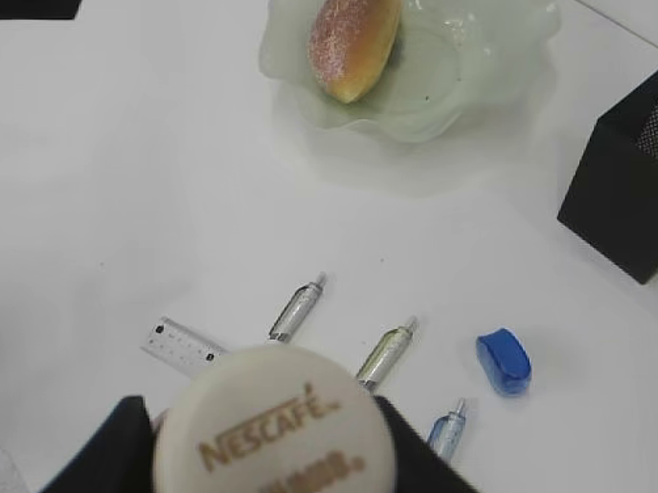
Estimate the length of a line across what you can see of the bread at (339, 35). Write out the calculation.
Actual span ≈ 6.8 cm
Edge pixels: (312, 27), (390, 51)
Span in pixels = √((390 - 312)² + (51 - 27)²) = 82 px
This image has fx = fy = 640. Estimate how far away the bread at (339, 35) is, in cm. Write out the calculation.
Depth = focal length × actual span / span in pixels = 640 × 6.8 / 82 = 53.1 cm
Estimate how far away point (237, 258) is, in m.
0.503
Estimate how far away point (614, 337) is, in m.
0.419
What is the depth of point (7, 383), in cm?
50.2
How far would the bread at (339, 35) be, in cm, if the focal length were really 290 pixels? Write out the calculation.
Depth = focal length × actual span / span in pixels = 290 × 6.8 / 82 = 24.0 cm
